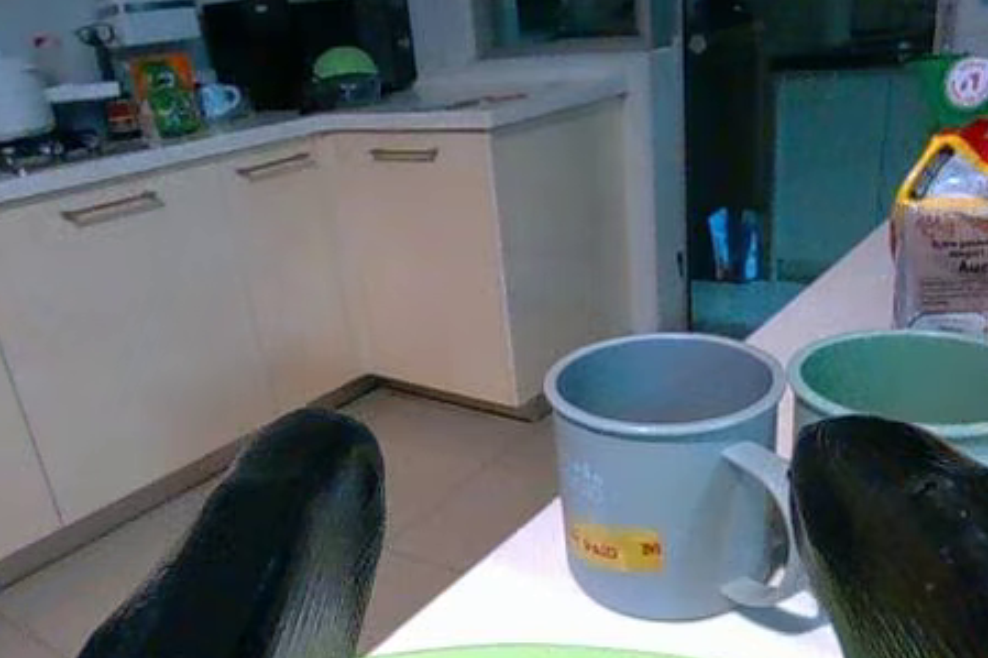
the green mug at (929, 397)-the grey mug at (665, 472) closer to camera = the grey mug
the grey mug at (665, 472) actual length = 4.2 inches
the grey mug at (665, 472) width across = 2.6 inches
